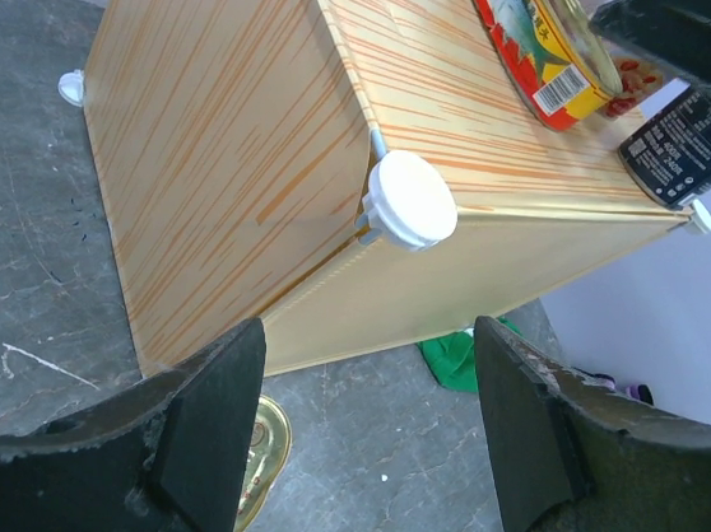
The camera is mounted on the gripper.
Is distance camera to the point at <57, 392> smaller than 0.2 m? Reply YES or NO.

NO

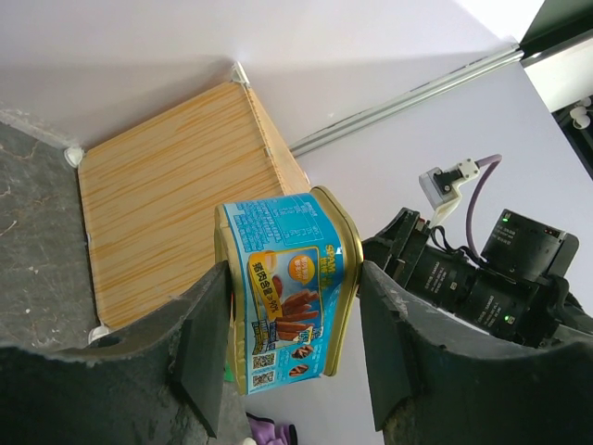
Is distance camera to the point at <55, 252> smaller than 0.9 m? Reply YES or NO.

YES

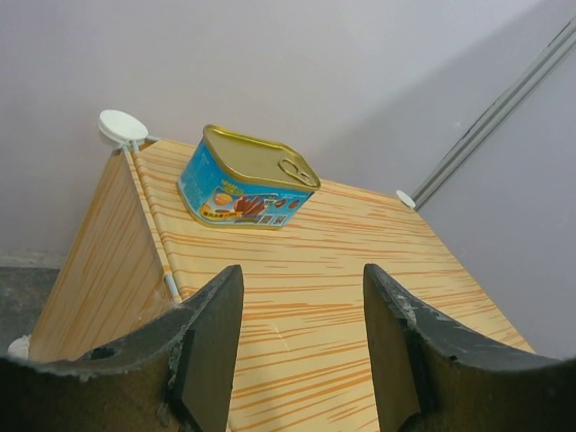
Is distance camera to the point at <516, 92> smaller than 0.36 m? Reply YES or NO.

NO

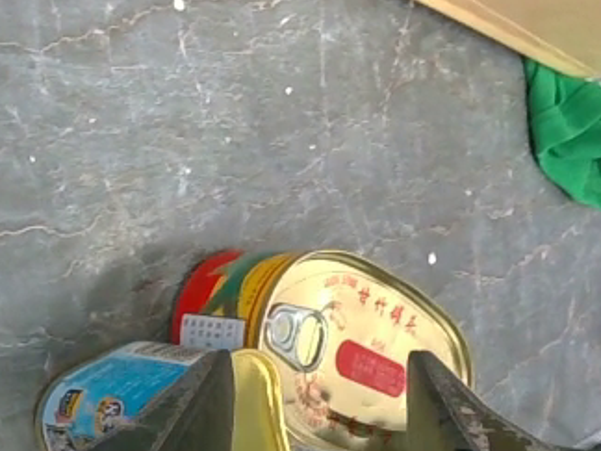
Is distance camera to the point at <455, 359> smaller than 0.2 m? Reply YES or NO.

NO

